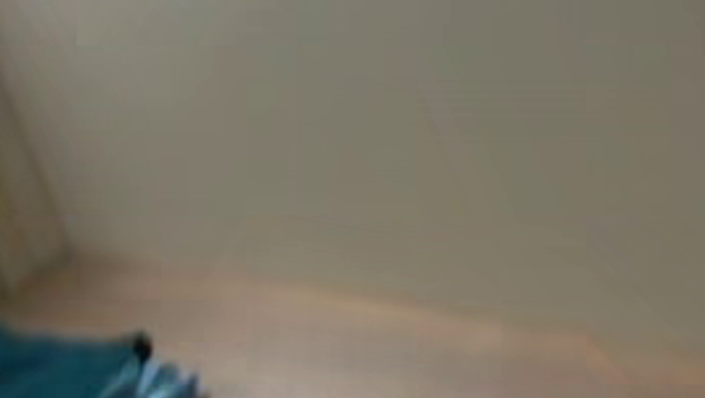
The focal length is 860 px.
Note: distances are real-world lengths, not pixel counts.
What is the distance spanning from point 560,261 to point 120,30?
51.4 cm

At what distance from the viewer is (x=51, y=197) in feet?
3.881

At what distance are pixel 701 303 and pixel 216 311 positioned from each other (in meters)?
0.542

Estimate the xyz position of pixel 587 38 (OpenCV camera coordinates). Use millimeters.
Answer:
(182, -124, 653)

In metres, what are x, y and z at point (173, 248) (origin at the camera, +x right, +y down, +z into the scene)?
(-0.223, 0.061, 1.104)

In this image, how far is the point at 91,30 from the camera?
947mm

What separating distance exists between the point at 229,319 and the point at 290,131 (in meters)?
0.248

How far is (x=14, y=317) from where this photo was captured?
110.8 cm

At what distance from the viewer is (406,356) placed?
868 mm

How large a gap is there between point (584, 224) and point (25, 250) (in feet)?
2.547

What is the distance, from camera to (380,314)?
36.92 inches

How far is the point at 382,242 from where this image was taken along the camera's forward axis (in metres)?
0.901

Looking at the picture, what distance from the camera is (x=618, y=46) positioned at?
64.2cm

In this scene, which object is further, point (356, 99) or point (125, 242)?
point (125, 242)

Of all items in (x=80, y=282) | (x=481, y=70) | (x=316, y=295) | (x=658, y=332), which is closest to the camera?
(x=481, y=70)

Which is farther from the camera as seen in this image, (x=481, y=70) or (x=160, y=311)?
(x=160, y=311)

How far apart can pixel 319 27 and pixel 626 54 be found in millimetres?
280

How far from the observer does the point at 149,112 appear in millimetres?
974

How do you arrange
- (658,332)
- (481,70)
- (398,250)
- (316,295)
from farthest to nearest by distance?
1. (316,295)
2. (398,250)
3. (658,332)
4. (481,70)

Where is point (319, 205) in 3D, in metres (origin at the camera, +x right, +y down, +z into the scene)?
(-0.033, 0.007, 0.918)

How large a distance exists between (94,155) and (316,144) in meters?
0.348

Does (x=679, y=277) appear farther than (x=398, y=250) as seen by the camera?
No

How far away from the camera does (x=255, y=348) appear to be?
938 mm
